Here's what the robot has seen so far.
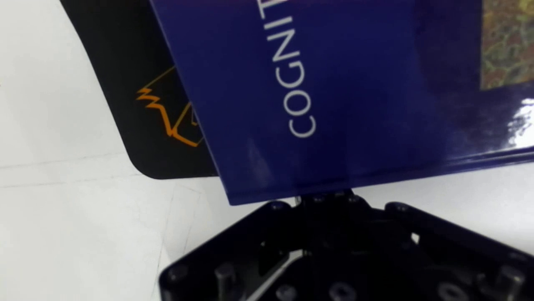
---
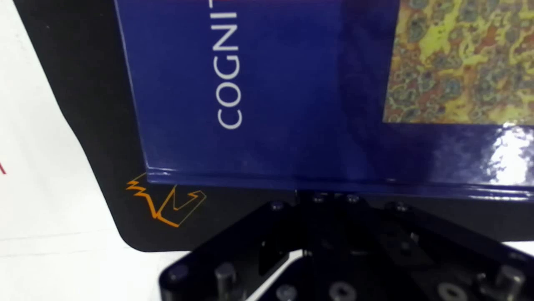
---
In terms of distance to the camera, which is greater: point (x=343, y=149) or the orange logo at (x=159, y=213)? orange logo at (x=159, y=213)
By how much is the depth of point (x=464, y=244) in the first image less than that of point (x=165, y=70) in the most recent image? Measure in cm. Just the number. 2.4
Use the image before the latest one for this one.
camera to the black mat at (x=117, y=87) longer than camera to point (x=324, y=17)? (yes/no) Yes
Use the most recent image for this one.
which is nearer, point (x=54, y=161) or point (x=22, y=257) point (x=54, y=161)
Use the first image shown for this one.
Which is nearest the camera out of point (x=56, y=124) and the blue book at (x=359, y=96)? blue book at (x=359, y=96)
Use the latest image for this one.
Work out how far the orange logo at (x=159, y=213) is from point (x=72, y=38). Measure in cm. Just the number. 11.8
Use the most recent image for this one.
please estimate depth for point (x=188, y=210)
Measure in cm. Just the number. 19.3
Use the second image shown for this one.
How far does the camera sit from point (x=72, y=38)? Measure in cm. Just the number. 16.1
